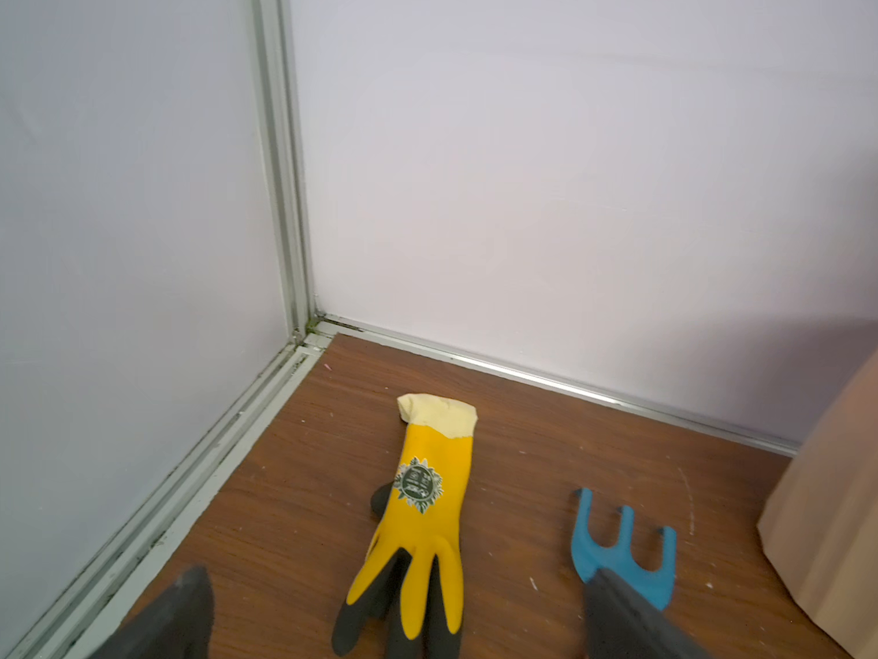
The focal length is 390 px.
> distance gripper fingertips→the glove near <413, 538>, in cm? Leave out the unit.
20
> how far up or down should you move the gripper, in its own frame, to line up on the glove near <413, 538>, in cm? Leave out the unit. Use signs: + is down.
15
